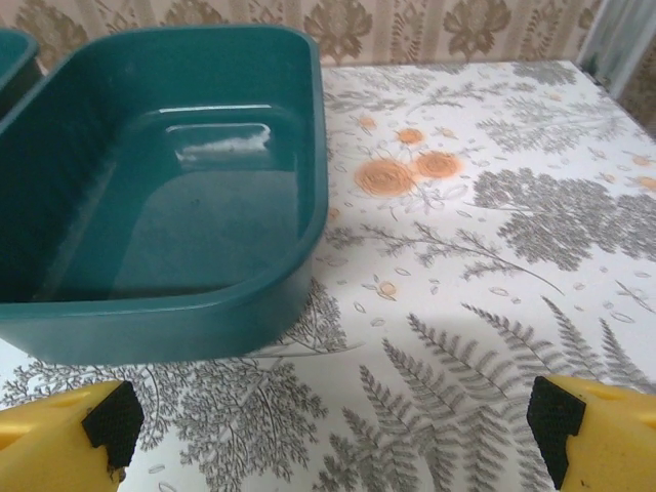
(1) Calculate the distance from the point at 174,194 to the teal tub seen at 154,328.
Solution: Measured in 3D, the distance from the point at 174,194 to the teal tub seen at 154,328 is 14.2 centimeters.
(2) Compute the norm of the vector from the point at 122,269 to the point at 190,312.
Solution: The Euclidean distance from the point at 122,269 to the point at 190,312 measures 11.4 centimeters.
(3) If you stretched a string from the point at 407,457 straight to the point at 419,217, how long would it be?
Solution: In the real scene, the point at 407,457 and the point at 419,217 are separated by 13.8 centimeters, point to point.
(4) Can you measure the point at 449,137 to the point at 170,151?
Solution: The distance of the point at 449,137 from the point at 170,151 is about 21.0 centimeters.
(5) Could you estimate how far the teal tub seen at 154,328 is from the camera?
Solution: From the viewpoint of this photo, the teal tub seen at 154,328 is 14.0 centimeters away.
